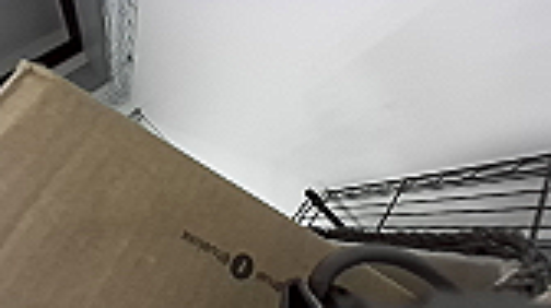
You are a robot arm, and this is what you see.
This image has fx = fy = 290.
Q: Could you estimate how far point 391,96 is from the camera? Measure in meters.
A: 0.488 m
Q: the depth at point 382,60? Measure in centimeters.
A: 45.5 cm
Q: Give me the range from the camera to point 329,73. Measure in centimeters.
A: 54.1 cm
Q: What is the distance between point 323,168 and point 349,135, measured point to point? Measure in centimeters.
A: 17.3 cm
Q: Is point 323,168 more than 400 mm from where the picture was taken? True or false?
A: True
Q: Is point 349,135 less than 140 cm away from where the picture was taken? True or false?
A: True
